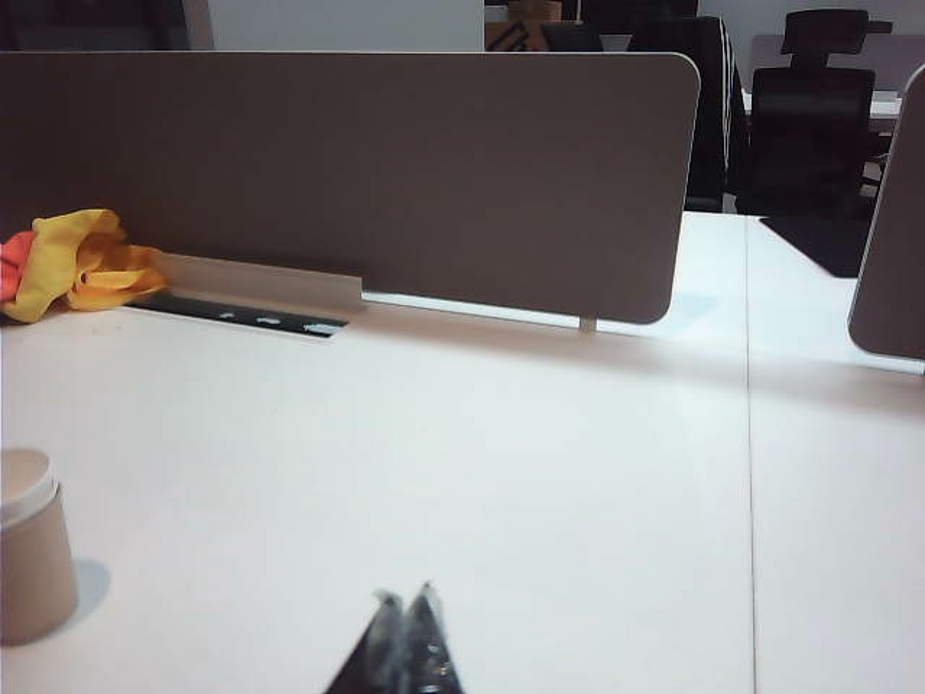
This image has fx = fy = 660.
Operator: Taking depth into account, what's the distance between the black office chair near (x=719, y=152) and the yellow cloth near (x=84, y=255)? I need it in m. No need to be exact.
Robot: About 2.31m
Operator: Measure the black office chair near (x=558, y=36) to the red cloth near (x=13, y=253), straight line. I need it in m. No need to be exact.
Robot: About 1.46m
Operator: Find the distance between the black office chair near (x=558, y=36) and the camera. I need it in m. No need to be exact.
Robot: About 1.84m
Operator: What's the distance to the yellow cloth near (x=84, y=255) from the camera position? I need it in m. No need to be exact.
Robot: About 0.98m
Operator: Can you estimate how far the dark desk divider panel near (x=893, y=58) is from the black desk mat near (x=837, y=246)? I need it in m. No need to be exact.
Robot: About 2.61m
